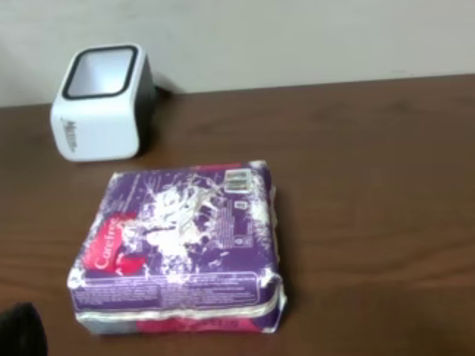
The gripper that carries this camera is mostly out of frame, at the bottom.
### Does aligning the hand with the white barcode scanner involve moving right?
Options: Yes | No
No

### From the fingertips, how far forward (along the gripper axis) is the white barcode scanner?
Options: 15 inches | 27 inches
15 inches

